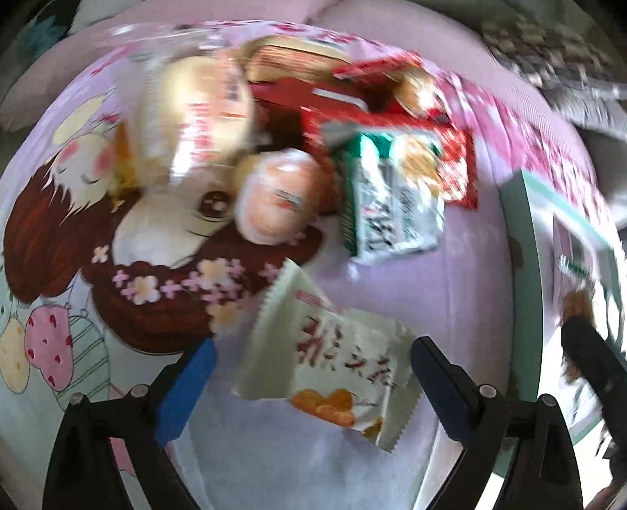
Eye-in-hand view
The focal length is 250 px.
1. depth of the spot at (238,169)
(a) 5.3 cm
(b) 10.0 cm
(b)
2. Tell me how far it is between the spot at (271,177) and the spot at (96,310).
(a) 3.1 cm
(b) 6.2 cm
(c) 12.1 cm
(c)
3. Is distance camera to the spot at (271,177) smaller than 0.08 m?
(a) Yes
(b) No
(b)
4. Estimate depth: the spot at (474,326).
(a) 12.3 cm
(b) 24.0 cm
(a)
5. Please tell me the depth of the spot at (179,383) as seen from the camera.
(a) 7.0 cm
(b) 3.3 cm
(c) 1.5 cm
(a)
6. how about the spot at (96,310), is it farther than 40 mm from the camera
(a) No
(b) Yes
(b)
